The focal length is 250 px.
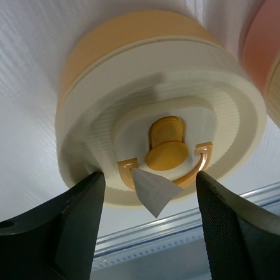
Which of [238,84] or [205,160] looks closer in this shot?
[238,84]

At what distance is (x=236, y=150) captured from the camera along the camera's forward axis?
0.153m

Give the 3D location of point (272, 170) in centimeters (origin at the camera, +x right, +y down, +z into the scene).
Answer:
(17.6, 4.1, 32.7)

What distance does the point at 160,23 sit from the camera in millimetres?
122

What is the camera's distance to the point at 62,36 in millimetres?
143

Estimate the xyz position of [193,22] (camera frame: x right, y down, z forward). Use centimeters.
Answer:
(3.0, -6.6, 13.9)

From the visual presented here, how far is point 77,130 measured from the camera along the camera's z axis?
0.108 metres

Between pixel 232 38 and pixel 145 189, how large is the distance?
116 millimetres

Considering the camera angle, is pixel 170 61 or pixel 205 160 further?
pixel 205 160

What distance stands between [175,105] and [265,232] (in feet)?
0.222

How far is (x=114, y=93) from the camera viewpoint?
0.099 metres

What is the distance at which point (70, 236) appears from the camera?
0.088m

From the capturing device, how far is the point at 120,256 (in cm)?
44.1

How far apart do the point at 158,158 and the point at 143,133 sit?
19mm

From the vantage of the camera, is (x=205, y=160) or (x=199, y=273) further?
(x=199, y=273)

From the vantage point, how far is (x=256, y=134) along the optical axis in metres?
0.141

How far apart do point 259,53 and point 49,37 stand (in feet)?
0.406
